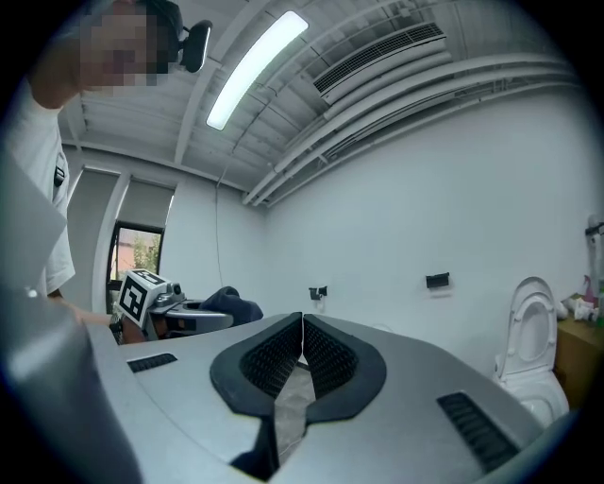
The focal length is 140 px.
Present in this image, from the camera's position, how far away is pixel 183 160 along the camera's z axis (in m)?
1.409

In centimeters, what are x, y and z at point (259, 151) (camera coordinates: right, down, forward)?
(-60.6, -126.7, 170.6)

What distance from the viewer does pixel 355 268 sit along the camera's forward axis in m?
1.293

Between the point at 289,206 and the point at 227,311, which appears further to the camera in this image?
the point at 289,206

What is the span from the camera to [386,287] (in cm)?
107.2

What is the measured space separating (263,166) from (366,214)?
5.241 ft

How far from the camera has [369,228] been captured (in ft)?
4.131

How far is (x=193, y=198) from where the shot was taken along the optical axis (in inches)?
64.72

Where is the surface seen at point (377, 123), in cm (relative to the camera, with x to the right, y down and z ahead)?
(75.9, -124.4, 110.7)

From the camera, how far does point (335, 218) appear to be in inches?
60.16

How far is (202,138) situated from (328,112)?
4.916 ft

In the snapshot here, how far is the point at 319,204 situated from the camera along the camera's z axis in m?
1.713

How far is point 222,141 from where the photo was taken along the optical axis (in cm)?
140.9

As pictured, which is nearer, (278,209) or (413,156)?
(413,156)

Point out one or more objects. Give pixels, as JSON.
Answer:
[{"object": "toilet", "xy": [532, 355]}]

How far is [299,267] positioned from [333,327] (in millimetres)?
1704

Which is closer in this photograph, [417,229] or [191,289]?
[417,229]

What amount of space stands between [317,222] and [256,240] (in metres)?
1.108
